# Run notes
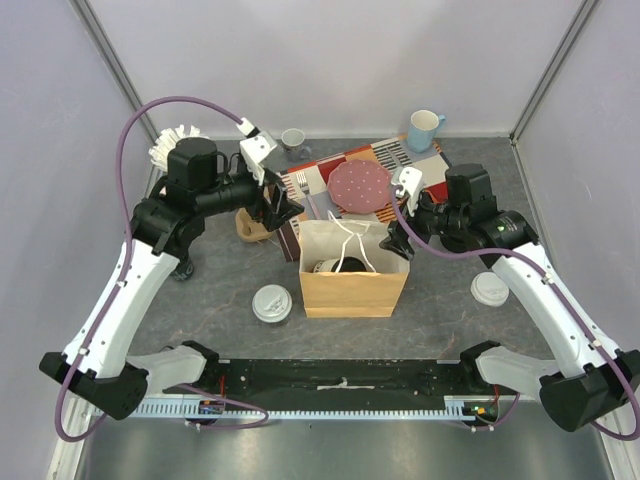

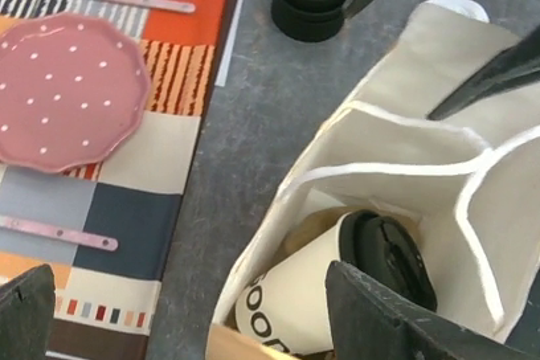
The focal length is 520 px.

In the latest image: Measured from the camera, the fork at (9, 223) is 0.513 m away.
